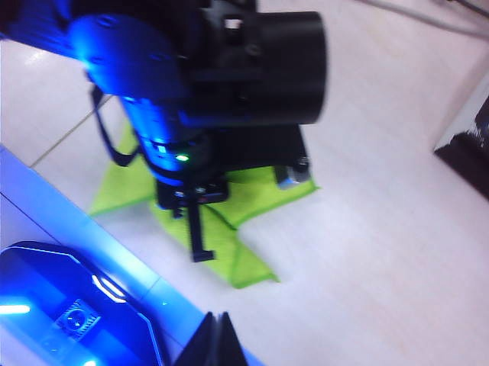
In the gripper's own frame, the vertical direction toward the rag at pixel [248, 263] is down.
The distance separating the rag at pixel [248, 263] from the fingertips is 26.7 cm.
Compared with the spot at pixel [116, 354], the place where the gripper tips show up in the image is higher.
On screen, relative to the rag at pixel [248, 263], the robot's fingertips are lower.
